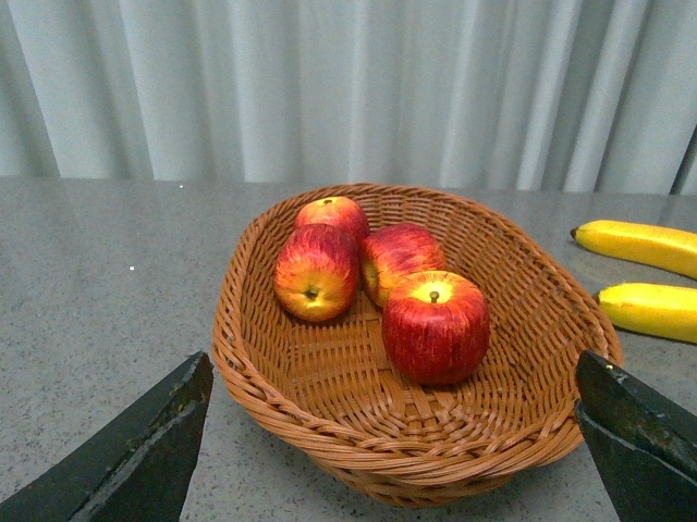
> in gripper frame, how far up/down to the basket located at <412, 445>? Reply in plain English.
The up/down offset of the basket located at <412, 445> from the tool axis, in gripper coordinates, is 8.4 centimeters down.
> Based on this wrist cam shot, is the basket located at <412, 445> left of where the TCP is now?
nope
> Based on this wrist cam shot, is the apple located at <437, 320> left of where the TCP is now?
nope
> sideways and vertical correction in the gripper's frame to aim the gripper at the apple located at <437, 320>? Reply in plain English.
Aligning the claw with the apple located at <437, 320> in the gripper's frame takes 4.2 centimeters right and 7.9 centimeters down.
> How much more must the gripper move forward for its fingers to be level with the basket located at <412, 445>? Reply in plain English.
Moving straight along its axis, the tool tip reaches the level of the basket located at <412, 445> after 4.1 centimeters.
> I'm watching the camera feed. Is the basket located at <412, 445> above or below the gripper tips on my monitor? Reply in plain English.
The basket located at <412, 445> appears below the gripper tips in the picture.
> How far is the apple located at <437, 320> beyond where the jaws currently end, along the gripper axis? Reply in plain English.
The along-axis distance from the fingertips to the apple located at <437, 320> works out to 12.0 centimeters.
